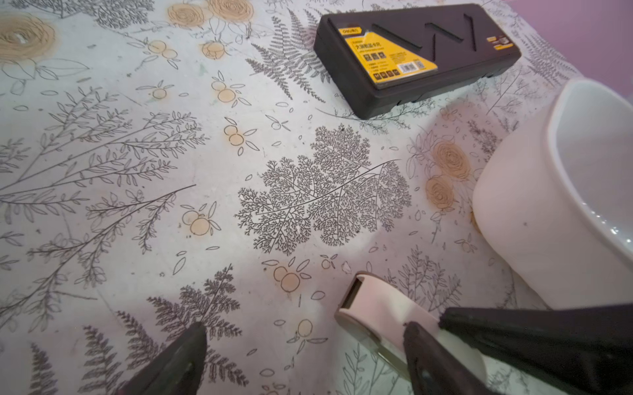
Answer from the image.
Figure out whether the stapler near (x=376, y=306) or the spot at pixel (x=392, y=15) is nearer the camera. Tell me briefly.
Looks like the stapler near (x=376, y=306).
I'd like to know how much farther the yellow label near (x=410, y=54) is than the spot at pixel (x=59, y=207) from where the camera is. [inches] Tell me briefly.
The yellow label near (x=410, y=54) is farther by 3.3in.
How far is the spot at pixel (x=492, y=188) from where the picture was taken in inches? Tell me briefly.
Somewhere near 6.2in.
